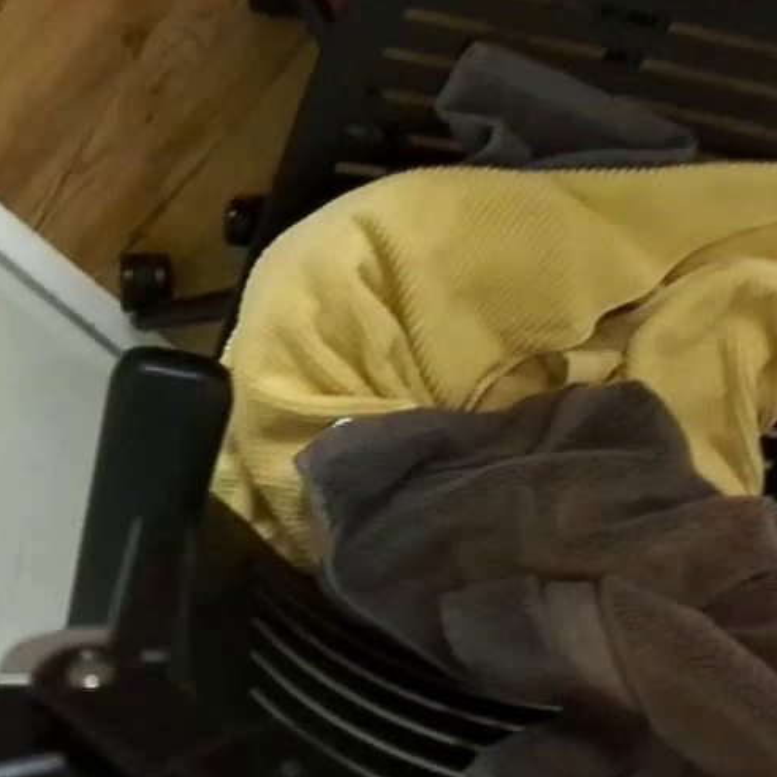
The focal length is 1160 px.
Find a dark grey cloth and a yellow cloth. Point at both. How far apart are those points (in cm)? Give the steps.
Dark grey cloth: at (551, 114), depth ≈ 78.2 cm
Yellow cloth: at (456, 272), depth ≈ 75.1 cm
Gap across the image ≈ 13.0 cm
Depth gap = 78.2 − 75.1 = 3.1 cm
Total distance = √(gap across the image² + depth gap²) = √(13.0² + 3.1²) = 13.4 cm
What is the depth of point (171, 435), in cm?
50.8
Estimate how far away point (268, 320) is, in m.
0.755
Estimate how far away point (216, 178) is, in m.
1.302
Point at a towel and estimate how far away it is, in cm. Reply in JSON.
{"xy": [598, 559], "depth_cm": 64.3}
